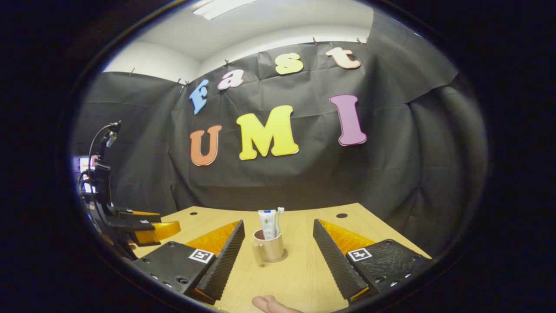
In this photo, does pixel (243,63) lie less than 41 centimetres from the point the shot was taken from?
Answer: No
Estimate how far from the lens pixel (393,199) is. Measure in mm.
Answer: 553 millimetres or so.
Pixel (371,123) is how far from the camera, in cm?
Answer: That's 59.1 centimetres.
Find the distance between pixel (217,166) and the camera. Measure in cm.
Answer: It's about 86.7 centimetres away.
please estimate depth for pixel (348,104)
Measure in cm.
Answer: Approximately 61.4 centimetres.
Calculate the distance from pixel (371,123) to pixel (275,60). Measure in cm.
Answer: They're about 87.0 centimetres apart.
